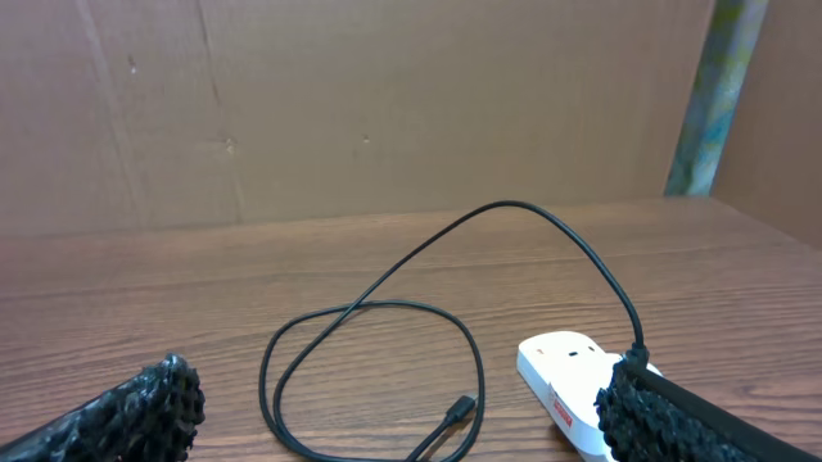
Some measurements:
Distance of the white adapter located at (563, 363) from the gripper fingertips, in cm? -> 26.1 centimeters from the fingertips.
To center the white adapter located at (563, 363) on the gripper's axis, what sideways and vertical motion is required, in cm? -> You'd move 11.8 centimeters right and 15.4 centimeters down.
